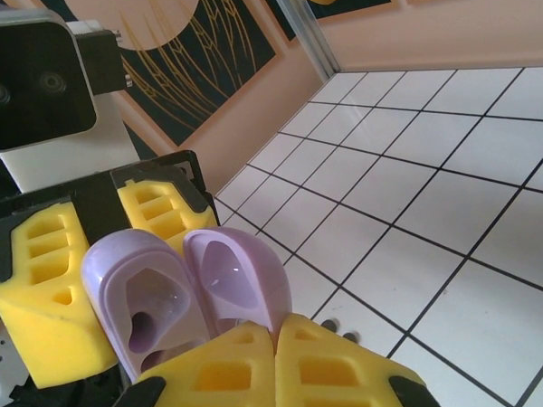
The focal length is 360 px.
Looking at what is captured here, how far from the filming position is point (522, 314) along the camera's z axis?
0.995ft

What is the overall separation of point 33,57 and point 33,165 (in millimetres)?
50

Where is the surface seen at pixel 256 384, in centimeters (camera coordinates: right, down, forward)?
(-0.3, 3.1, 6.1)

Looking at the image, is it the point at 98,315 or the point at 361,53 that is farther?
the point at 361,53

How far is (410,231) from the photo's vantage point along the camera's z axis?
424 mm

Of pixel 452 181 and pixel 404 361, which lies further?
pixel 452 181

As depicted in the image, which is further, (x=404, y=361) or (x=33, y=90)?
(x=404, y=361)

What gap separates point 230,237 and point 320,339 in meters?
0.029

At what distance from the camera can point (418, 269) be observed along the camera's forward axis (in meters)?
0.386

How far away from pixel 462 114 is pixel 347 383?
0.529 meters

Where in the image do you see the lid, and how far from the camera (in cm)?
[236,276], 8.5 cm

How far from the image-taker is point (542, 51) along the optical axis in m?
0.501

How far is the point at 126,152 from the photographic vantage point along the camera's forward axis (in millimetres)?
168

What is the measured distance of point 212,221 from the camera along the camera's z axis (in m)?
0.118

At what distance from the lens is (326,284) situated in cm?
44.2

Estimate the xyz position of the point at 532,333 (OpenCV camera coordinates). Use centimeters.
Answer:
(21.3, 10.6, 29.1)

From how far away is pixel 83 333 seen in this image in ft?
0.273

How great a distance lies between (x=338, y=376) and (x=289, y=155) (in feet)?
2.111
